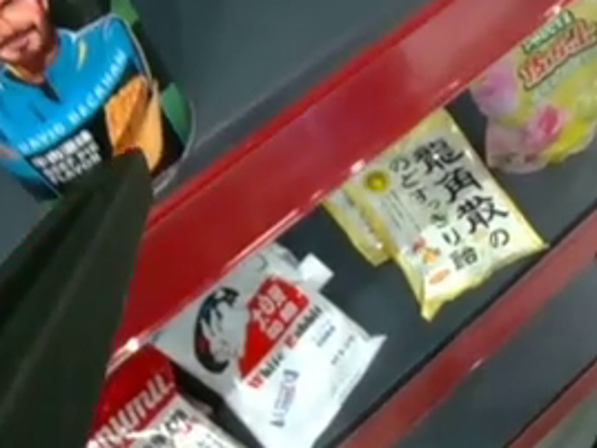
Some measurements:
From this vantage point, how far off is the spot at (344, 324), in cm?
64.2

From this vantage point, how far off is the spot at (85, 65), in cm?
21.3

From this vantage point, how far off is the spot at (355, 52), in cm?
28.0

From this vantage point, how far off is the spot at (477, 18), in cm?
29.8

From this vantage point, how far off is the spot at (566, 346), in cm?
98.9

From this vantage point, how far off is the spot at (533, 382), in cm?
98.0

